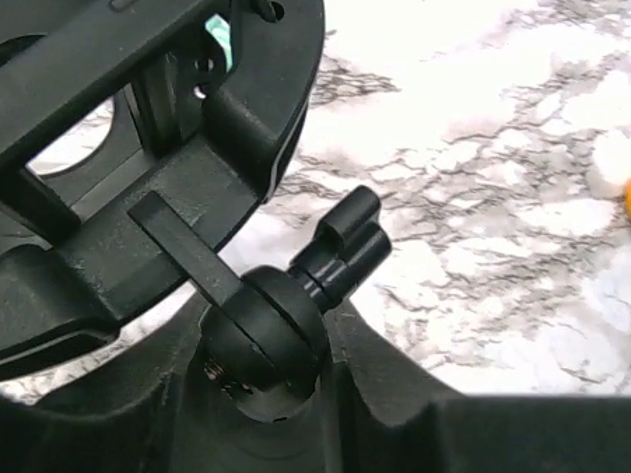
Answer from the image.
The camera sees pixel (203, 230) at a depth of 10 centimeters.
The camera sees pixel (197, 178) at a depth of 11 centimeters.
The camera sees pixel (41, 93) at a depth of 8 centimeters.
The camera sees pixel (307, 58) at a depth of 10 centimeters.
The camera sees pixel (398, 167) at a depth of 33 centimeters.
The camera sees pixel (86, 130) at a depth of 28 centimeters.
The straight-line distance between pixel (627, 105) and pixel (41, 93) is 43 centimeters.
